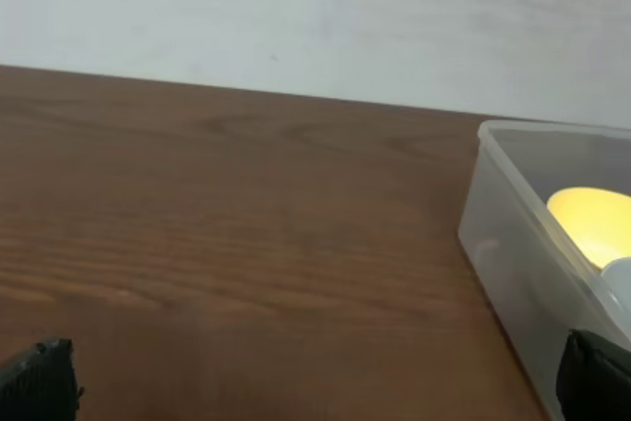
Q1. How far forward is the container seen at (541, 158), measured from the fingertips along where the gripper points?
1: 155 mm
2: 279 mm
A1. 2

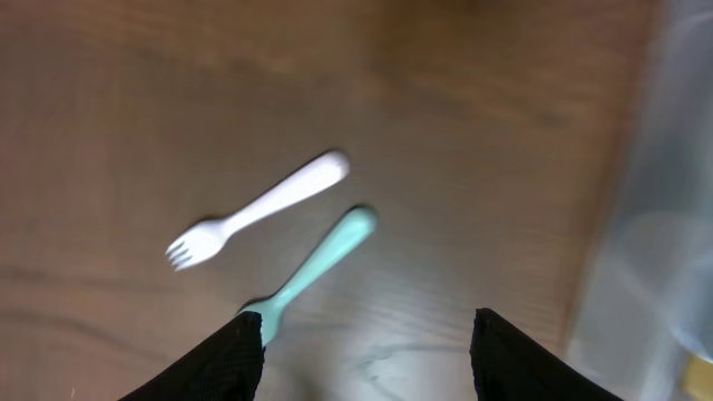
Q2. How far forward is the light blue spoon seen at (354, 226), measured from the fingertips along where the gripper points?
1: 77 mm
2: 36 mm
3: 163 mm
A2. 3

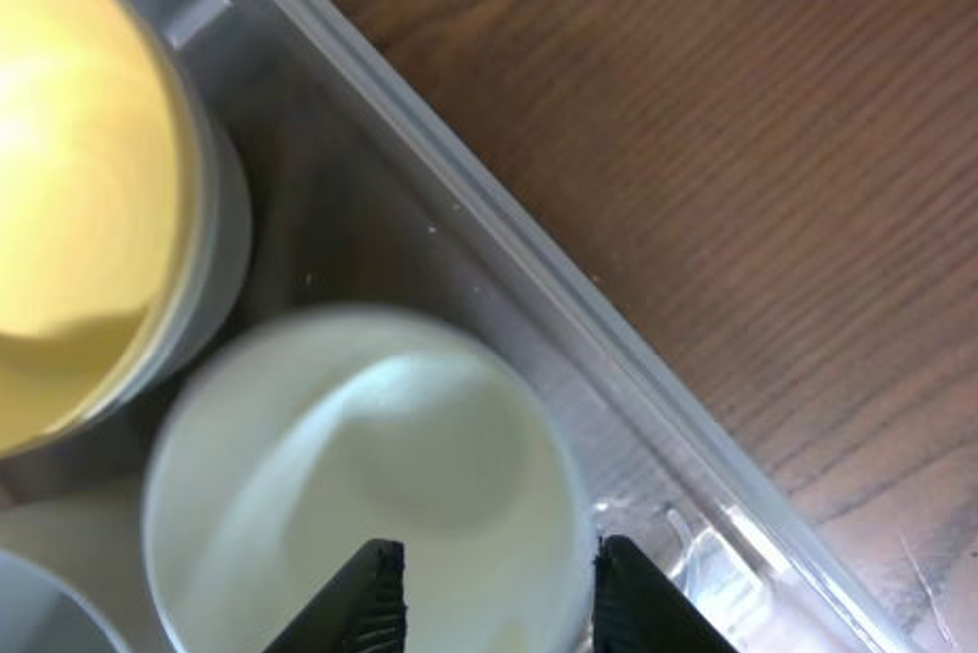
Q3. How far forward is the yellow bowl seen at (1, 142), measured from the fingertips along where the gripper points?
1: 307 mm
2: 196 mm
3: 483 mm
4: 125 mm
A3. 4

